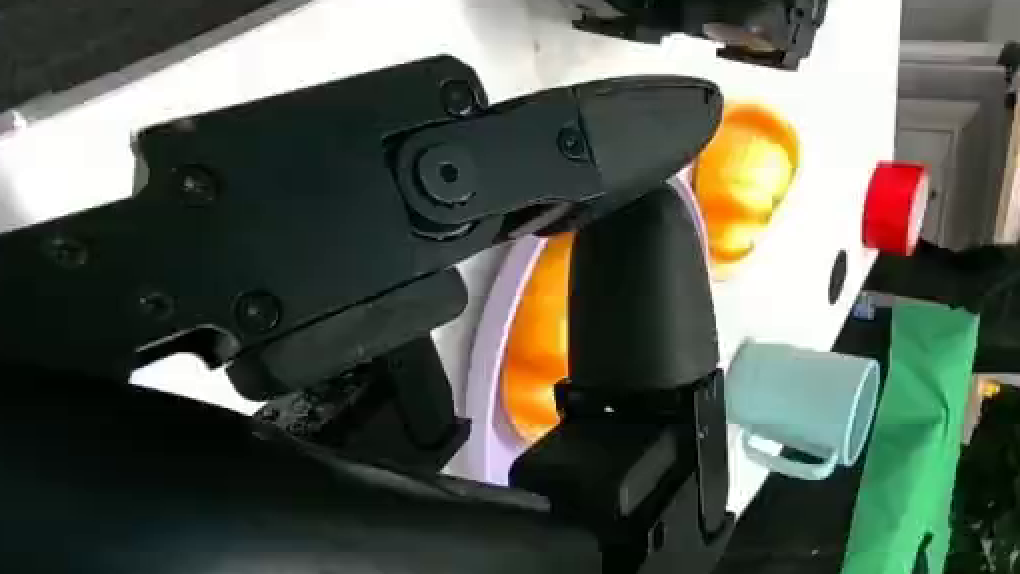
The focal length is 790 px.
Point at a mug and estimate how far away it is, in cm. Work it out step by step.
Location: (797, 399)
Edge pixels: (788, 474), (808, 350)
Apparent size = √((808 - 788)² + (474 - 350)²) = 126 px
Actual size ≈ 9.0 cm
Distance from the camera = focal length · actual size / apparent size = 790 · 9.0 / 126 = 56.4 cm
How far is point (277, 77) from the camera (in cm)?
20.3
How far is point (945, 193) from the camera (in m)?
2.120
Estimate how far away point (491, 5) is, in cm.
26.9
